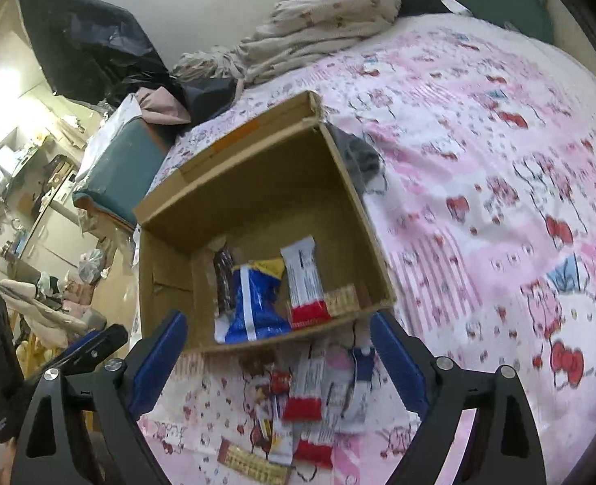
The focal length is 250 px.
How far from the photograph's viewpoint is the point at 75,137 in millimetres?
1897

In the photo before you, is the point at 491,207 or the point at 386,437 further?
the point at 491,207

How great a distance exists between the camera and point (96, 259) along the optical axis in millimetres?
1761

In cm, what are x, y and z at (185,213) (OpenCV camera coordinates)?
(-15.0, -3.9, 30.9)

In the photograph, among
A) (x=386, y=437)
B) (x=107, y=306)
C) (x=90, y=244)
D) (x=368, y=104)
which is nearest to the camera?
(x=386, y=437)

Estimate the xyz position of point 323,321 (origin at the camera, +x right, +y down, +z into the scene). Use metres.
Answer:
(0.028, 0.081, 0.251)

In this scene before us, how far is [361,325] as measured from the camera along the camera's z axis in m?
0.256

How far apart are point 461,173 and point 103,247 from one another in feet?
9.279

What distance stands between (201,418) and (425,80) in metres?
0.714

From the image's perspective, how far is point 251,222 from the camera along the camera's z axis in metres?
0.353

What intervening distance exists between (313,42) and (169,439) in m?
1.141

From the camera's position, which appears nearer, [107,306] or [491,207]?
[491,207]

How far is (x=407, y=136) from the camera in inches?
13.15

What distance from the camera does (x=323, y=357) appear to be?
0.774ft

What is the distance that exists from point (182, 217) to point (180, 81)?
941 millimetres

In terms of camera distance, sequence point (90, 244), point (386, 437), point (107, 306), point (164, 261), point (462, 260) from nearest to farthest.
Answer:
point (386, 437) < point (462, 260) < point (164, 261) < point (107, 306) < point (90, 244)

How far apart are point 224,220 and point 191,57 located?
3.321ft

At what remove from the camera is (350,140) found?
339mm

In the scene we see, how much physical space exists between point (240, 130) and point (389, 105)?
0.914ft

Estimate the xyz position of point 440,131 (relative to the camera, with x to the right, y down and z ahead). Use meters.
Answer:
(0.220, -0.166, 0.309)

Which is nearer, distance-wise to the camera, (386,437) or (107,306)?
(386,437)

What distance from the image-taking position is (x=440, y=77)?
37.9 centimetres

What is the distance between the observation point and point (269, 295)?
0.291 metres
